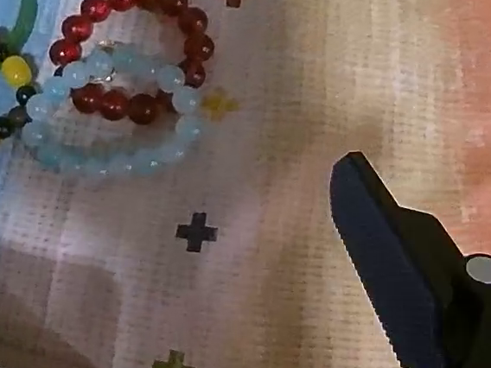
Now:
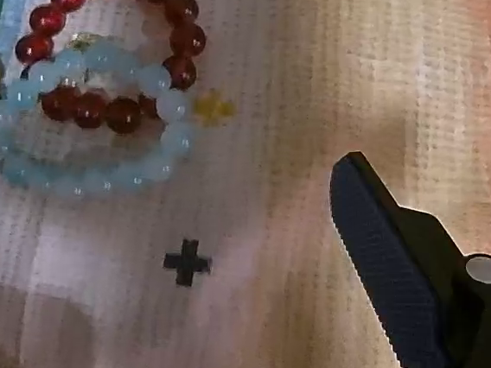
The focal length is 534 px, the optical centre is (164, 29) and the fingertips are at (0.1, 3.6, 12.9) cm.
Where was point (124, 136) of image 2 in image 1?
[142, 126]
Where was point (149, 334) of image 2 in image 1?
[161, 296]
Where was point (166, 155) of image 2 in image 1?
[179, 142]
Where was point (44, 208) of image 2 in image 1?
[72, 188]
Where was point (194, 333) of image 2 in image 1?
[201, 295]
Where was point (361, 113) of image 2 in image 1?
[345, 112]
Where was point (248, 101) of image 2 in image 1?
[249, 99]
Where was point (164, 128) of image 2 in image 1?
[178, 119]
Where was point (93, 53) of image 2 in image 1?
[118, 56]
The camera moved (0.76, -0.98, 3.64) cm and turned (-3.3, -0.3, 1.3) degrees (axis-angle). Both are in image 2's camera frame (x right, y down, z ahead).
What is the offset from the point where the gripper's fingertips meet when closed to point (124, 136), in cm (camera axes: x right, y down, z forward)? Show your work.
In image 1: (142, 126)
Lens distortion: small
With the camera's turn undone = (142, 126) rotated by (3.3, 0.3, -1.3) degrees = (147, 95)
Parallax in y = 95 - 136 = -41 px
Pixels from centre = 95 - 29 = 66 px
Depth = (focal length × move down - pixels from centre × move ahead) / parallax = (534 × (-0.98) - 66 × 3.64) / (-41) = (-523.32 - 240.24) / (-41) = -763.56 / (-41) = 18.6 cm
Right of the camera = (x - centre x) × depth / focal length = (124 - 164) × 18.6 / 534 = -1.4 cm
Down from the camera = (y - centre y) × depth / focal length = (136 - 29) × 18.6 / 534 = 3.7 cm
Offset = (right, down, depth) - fingertips = (-1.4, 3.7, 18.6) - (0.1, 3.6, 12.9) = (-1.5, 0.1, 5.7) cm
Between the fingers? no
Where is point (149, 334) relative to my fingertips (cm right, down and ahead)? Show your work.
In image 1: (161, 296)
Lens distortion: too large to triangulate
Estimated depth ≈ 15.7 cm
Right of the camera ≈ -0.5 cm
Down from the camera ≈ 10.2 cm
Offset = (right, down, depth) - fingertips = (-0.5, 10.2, 15.7) - (0.1, 3.6, 12.9) = (-0.6, 6.6, 2.8) cm
Between the fingers? no
